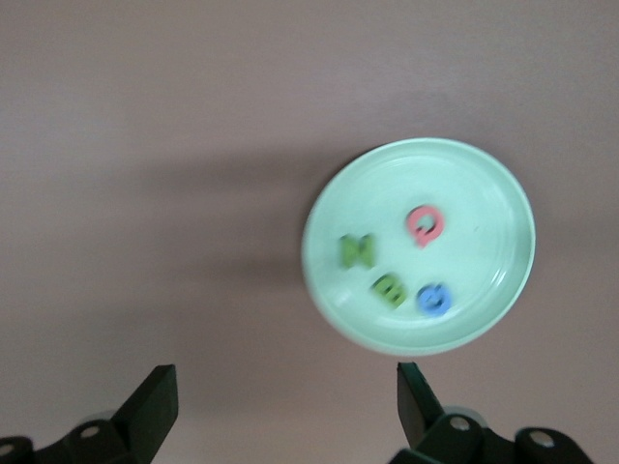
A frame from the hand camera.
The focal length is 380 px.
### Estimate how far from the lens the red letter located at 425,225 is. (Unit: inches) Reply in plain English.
In this image, the depth of the red letter located at 425,225 is roughly 13.5 inches.

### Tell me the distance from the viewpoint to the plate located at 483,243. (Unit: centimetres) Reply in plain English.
From the lens, the plate located at 483,243 is about 34.2 centimetres away.

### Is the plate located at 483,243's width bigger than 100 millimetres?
Yes

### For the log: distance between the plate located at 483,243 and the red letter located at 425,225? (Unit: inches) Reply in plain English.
Measured point to point, the plate located at 483,243 and the red letter located at 425,225 are 2.2 inches apart.

